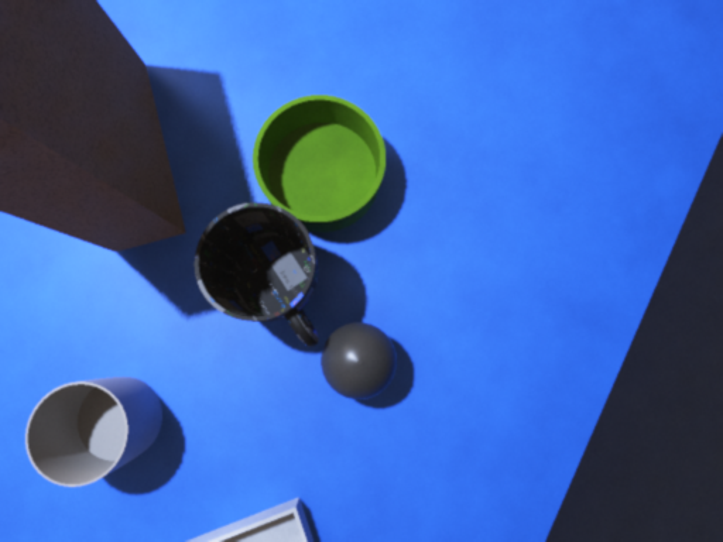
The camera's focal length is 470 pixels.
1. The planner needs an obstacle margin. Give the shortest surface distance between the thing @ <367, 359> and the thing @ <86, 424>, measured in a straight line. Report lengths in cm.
about 13cm
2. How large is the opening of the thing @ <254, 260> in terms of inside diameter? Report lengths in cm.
about 7cm
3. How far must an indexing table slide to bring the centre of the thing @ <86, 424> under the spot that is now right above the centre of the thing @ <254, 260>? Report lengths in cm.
about 16cm
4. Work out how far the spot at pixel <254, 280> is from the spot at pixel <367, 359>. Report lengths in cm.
about 12cm
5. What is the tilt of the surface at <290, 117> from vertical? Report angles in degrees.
about 3°
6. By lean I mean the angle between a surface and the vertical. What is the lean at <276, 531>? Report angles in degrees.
about 90°
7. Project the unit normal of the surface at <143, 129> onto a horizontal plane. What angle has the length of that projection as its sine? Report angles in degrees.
about 90°
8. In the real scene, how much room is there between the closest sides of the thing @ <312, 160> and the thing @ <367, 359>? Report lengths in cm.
about 8cm
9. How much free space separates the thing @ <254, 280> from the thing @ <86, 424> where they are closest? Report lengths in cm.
about 9cm
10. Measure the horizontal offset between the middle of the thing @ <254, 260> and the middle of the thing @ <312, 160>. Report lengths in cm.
about 9cm
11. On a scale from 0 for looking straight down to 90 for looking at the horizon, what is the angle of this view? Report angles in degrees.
about 8°
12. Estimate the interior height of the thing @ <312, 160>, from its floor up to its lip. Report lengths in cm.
about 4cm
